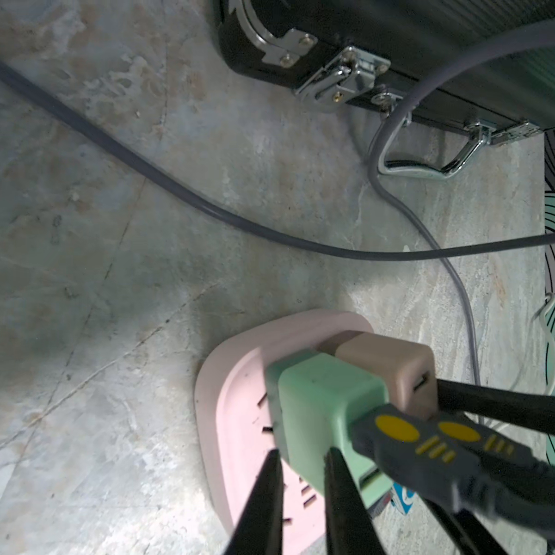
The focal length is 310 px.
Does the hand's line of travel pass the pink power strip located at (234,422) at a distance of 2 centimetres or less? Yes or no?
No
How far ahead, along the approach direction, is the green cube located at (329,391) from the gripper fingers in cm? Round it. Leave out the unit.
2
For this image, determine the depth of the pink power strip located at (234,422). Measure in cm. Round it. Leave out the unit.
12
